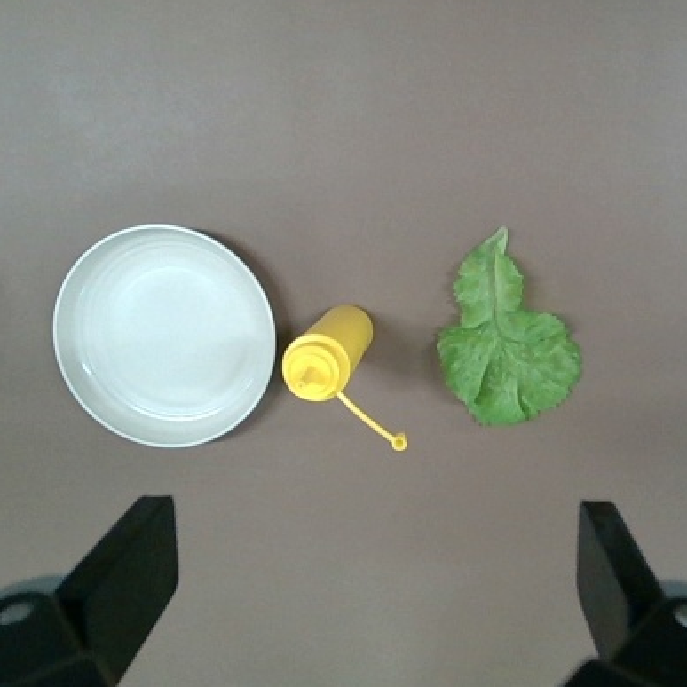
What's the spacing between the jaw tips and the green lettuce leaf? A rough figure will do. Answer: approximately 43 centimetres
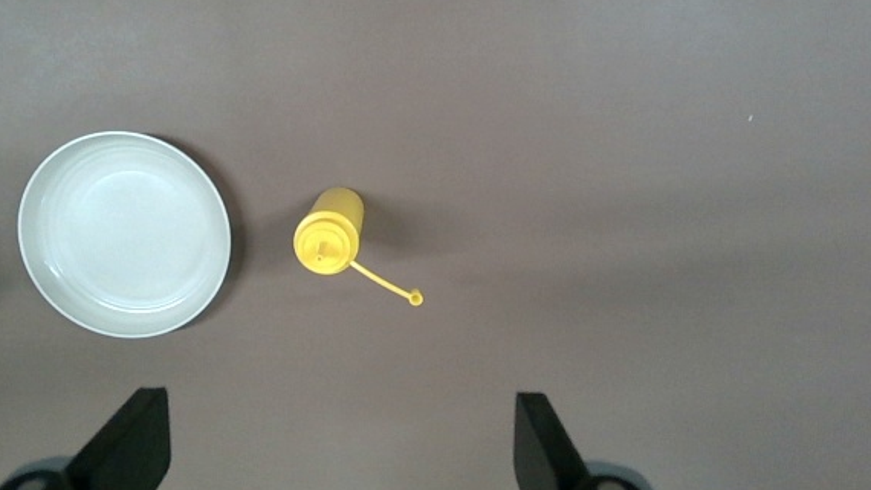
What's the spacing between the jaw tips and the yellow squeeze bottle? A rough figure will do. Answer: approximately 26 centimetres
